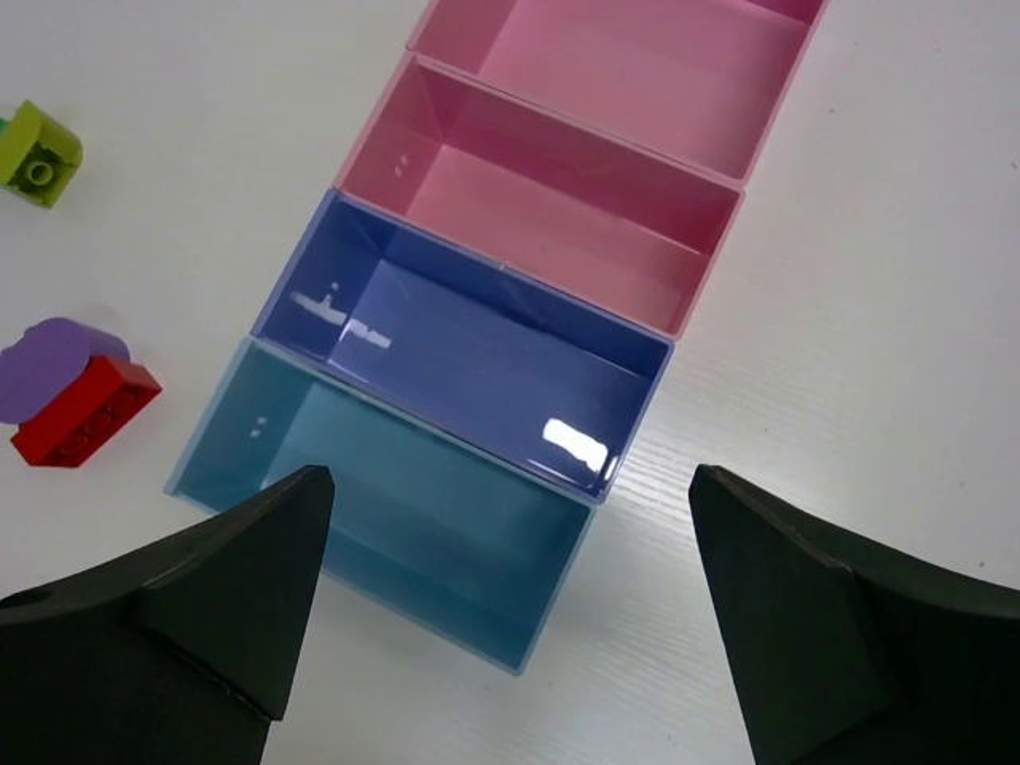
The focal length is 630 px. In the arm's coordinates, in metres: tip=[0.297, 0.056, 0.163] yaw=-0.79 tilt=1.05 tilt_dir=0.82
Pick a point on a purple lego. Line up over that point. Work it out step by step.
Purple lego: at (48, 359)
Where the gripper would land: (537, 498)
Offset right in the image ≈ -0.248 m
Offset up in the image ≈ 0.071 m
Image right, in the arm's axes = (cos(yaw), sin(yaw)) = (cos(-0.79), sin(-0.79)) = (0.704, -0.710)
Image up, in the arm's axes = (-sin(yaw), cos(yaw)) = (0.710, 0.704)
Move = offset right × image right + offset up × image up = -0.248 × (0.704, -0.710) + 0.071 × (0.710, 0.704) = (-0.124, 0.226) m
Target = tip + move = (0.297, 0.056) + (-0.124, 0.226) = (0.173, 0.282) m
Length of the move = √((-0.124)² + 0.226²) = 0.258 m
Lined up before the move (within 0.02 m)? 0.258 ≥ 0.02, so no
